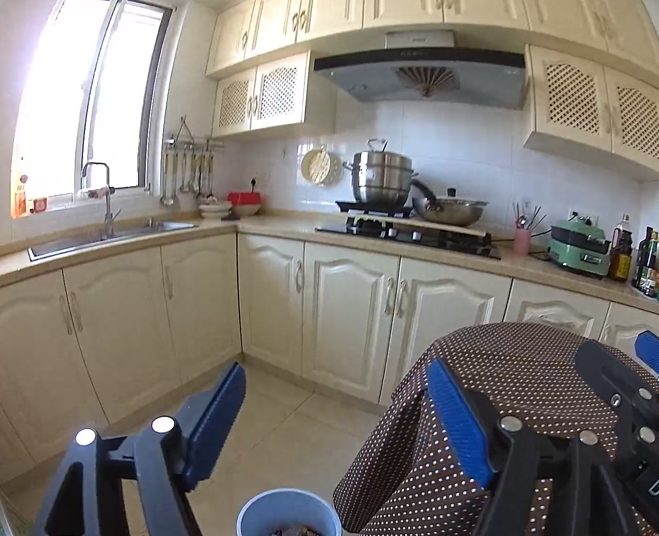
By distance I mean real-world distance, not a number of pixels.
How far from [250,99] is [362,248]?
1.228 metres

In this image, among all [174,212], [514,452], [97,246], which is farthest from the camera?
[174,212]

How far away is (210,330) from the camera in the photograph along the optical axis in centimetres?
136.8

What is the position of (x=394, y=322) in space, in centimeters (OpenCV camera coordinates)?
(24.9, 20.6, 110.4)

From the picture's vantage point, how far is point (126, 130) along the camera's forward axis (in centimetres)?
134.3

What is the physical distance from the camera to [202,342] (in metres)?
1.325

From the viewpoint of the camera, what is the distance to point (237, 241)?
1.440 meters

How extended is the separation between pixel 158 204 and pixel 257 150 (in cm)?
81.7

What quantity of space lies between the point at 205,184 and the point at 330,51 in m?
1.157

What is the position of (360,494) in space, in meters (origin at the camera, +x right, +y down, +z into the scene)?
(0.060, 0.453, 0.465)

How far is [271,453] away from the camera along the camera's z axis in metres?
0.996

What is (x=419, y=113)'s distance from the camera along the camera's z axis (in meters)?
1.410

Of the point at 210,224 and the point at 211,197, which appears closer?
the point at 210,224

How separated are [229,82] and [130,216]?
1.075 meters

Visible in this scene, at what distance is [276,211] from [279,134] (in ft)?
1.770

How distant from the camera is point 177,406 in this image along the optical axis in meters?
1.192

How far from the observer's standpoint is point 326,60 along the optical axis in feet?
3.562

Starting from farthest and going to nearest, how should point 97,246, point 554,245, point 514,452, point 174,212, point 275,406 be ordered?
point 174,212 > point 275,406 > point 554,245 > point 97,246 > point 514,452

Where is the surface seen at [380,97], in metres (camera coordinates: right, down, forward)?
(0.280, -0.966, 1.456)

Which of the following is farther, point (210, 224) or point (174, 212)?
point (174, 212)

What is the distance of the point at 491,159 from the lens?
1.270 metres

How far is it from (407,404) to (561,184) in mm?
1406

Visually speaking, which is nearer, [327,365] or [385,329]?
[385,329]
